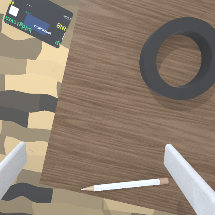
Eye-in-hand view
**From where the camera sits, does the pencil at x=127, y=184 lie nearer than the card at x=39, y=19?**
No.

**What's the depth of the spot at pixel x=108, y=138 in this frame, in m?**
Close to 0.291 m.

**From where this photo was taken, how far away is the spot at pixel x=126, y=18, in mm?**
The depth is 262 mm.

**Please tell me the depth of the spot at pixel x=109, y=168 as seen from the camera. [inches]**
I'd estimate 11.8 in.

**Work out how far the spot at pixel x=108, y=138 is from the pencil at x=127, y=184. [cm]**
Looks like 8.3 cm.

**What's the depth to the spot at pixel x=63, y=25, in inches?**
Depth: 10.1 in.

